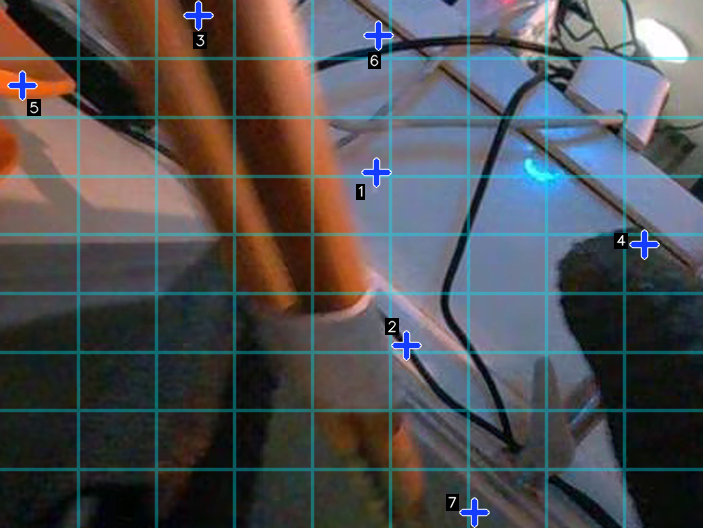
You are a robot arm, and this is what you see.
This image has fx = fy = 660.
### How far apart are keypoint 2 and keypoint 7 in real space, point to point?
12.6 cm

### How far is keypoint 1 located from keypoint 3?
46.1 cm

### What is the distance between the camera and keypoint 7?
41.2 cm

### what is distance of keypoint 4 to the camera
9.2 cm

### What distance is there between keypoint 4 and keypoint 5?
20.8 cm

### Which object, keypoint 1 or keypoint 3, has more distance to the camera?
keypoint 1

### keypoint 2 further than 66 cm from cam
no

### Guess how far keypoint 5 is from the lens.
22.1 cm

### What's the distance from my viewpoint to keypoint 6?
49.2 cm

